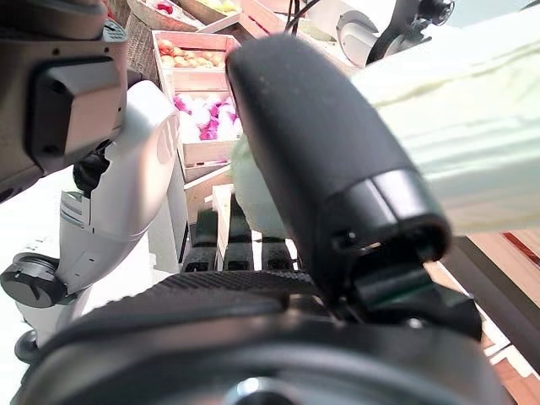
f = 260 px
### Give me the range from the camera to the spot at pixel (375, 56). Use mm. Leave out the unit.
235

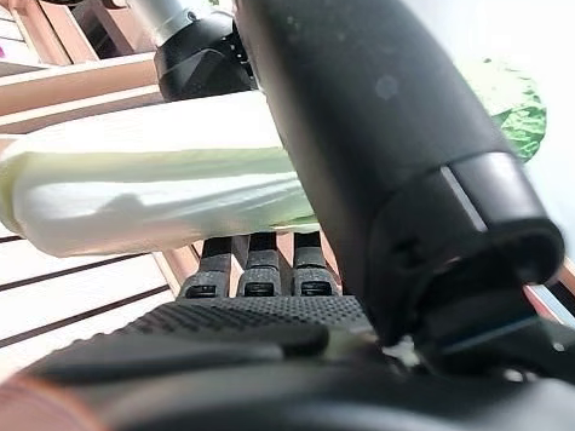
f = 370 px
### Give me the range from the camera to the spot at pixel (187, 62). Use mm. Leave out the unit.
227

